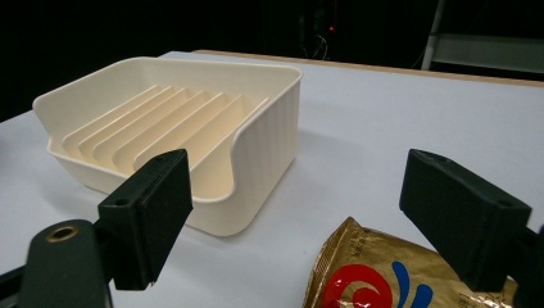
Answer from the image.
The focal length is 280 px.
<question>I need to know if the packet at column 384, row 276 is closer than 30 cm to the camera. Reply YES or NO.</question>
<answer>YES.</answer>
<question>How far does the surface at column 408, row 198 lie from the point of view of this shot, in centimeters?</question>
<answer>About 9 cm.</answer>
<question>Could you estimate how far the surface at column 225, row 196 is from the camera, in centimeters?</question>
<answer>About 18 cm.</answer>
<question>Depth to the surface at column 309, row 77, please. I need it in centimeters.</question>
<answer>About 46 cm.</answer>
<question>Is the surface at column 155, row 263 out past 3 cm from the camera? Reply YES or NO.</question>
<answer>YES.</answer>
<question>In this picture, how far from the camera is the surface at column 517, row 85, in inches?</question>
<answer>About 14 in.</answer>
